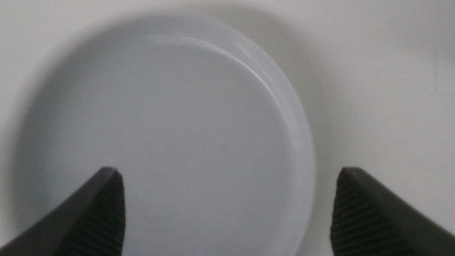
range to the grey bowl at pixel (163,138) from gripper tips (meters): 0.15
